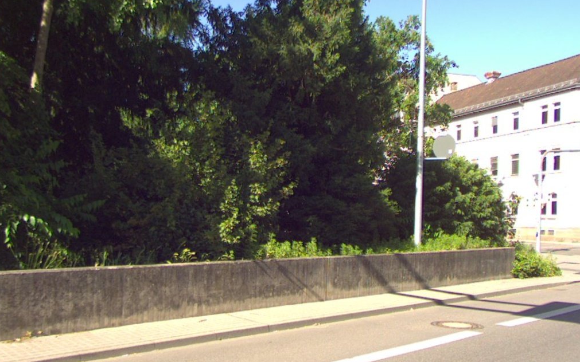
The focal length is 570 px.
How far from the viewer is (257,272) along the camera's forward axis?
939 centimetres

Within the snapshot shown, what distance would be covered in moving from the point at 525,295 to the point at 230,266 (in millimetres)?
7540

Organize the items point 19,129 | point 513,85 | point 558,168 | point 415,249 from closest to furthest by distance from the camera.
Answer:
point 19,129 → point 415,249 → point 558,168 → point 513,85

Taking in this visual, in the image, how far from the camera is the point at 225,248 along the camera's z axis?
31.0ft

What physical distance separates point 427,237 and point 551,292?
292 centimetres

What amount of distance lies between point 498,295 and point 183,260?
7.64 metres

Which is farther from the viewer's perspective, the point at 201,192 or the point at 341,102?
the point at 341,102

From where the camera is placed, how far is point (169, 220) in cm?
925

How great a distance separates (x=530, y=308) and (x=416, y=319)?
2.91m

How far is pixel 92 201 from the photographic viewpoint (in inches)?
350

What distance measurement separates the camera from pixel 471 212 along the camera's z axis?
16.7 metres

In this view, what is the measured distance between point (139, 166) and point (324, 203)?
4.88m

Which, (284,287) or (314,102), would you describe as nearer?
(284,287)

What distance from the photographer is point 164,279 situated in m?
7.98

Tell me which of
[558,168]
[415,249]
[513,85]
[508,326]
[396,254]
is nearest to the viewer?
[508,326]

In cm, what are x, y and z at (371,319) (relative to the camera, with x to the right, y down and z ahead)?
(130, 217, 933)

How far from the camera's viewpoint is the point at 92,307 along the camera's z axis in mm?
7092

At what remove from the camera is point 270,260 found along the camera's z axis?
31.5 feet

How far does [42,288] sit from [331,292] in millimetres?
5695

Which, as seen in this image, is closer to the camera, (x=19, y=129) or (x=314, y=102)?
(x=19, y=129)

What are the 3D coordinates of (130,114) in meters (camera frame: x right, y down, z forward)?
(-3.88, -1.58, 13.63)

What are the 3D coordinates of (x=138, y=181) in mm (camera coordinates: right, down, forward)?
(-2846, 6, 10473)

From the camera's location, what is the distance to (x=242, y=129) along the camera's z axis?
12870 mm
